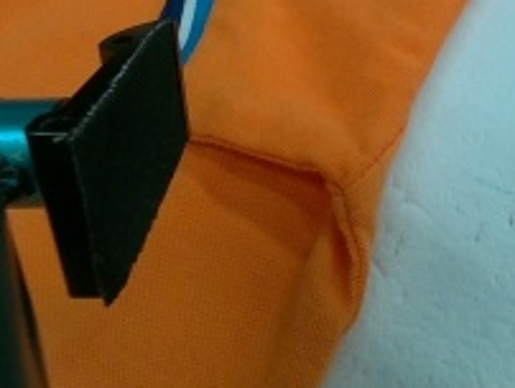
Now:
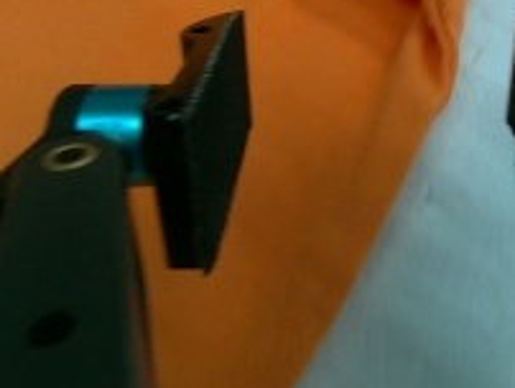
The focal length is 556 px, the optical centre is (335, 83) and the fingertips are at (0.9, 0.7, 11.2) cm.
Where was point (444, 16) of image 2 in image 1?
[353, 222]
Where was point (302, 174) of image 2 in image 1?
out of view
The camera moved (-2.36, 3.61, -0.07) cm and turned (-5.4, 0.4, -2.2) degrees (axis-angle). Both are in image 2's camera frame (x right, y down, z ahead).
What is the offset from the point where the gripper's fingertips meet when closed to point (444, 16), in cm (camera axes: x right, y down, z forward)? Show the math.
In image 1: (353, 222)
Lens distortion: small
Corrected for the turn = (353, 222) rotated by (5.4, -0.4, 2.2) degrees = (345, 168)
Disparity in y = 168 - 16 = 152 px
Pixels from centre = 168 - 83 = 85 px
Depth = (focal length × move down - pixels from centre × move ahead) / disparity = (556 × 3.61 - 85 × (-0.07)) / 152 = (2007.16 - (-5.95)) / 152 = 2013.11 / 152 = 13.2 cm
Right of the camera = (x - centre x) × depth / focal length = (444 - 335) × 13.2 / 556 = 2.6 cm
Down from the camera = (y - centre y) × depth / focal length = (16 - 83) × 13.2 / 556 = -1.6 cm
From the fingertips = (right, down, depth) - fingertips = (2.6, -1.6, 13.2) - (0.9, 0.7, 11.2) = (1.7, -2.3, 2.0) cm
If I closed now, would that point be between the fingertips? no
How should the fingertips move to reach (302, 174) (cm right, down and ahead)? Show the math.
In image 1: out of view, so can't triangulate
Depth ≈ 12.5 cm
Right of the camera = (x - centre x) × depth / focal length = (302 - 335) × 12.5 / 556 = -0.7 cm
Down from the camera = (y - centre y) × depth / focal length = (174 - 83) × 12.5 / 556 = 2.0 cm
From the fingertips = (right, down, depth) - fingertips = (-0.7, 2.0, 12.5) - (0.9, 0.7, 11.2) = (-1.6, 1.3, 1.3) cm
If I closed now, would that point be between the fingertips? maybe
